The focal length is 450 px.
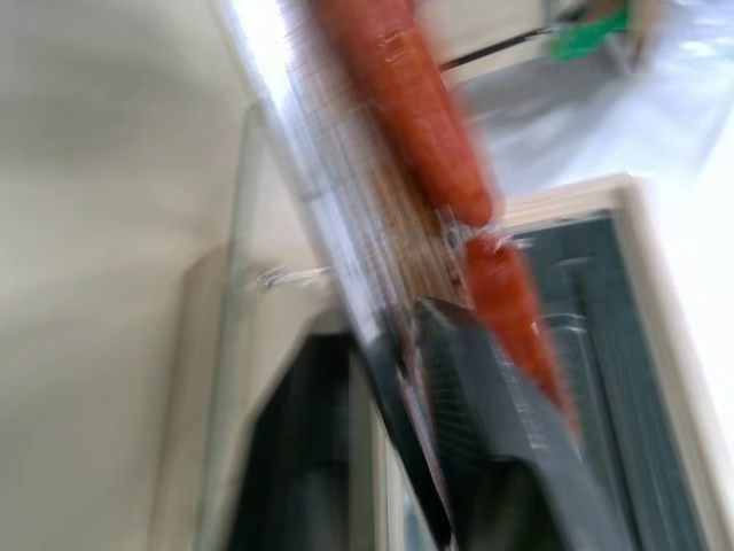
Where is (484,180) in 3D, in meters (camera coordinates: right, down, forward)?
(0.034, -0.026, 0.126)

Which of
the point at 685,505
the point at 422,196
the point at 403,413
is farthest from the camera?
the point at 685,505

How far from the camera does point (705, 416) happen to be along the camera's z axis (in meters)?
0.200

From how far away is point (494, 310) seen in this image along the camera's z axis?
11.8 centimetres

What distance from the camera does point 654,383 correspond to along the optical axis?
0.704 feet

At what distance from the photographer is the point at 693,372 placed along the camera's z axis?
0.683 ft

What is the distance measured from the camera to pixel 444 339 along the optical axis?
0.073m

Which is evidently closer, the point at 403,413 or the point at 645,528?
the point at 403,413

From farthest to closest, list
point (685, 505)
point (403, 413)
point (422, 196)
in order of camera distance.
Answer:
point (685, 505)
point (422, 196)
point (403, 413)

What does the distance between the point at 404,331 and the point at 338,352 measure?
2.6 cm

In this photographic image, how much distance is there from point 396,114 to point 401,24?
2.0cm

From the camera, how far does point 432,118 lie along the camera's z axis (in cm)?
11.3

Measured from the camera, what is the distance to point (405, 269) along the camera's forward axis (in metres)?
0.110

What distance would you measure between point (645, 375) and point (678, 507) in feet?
0.188

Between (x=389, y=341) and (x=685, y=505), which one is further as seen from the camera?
(x=685, y=505)

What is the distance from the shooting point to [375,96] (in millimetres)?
111

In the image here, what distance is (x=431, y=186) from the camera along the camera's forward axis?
122 mm

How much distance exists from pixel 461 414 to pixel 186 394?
15.8 centimetres

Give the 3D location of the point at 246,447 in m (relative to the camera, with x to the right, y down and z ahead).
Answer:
(-0.017, 0.025, 0.066)

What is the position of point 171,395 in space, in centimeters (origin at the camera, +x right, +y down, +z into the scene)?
(-7.8, 5.0, 18.5)

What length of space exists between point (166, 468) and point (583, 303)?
21.8 cm

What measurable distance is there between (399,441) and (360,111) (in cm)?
7.7
